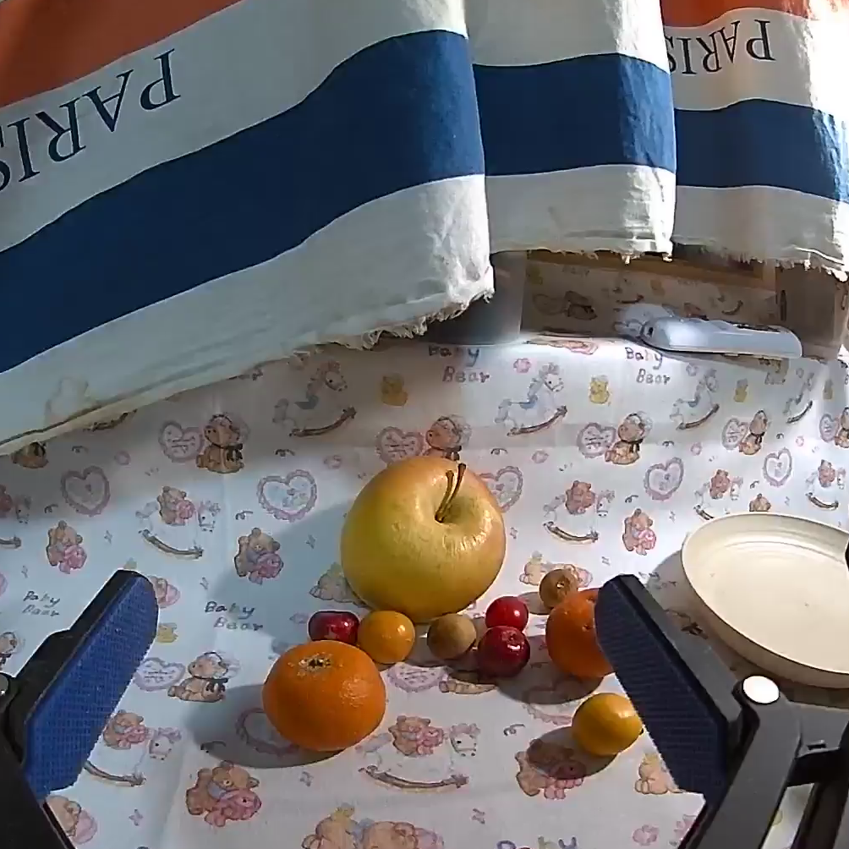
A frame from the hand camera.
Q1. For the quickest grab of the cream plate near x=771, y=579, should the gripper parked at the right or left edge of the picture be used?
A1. Right.

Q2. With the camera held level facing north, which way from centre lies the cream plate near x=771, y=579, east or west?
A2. East.

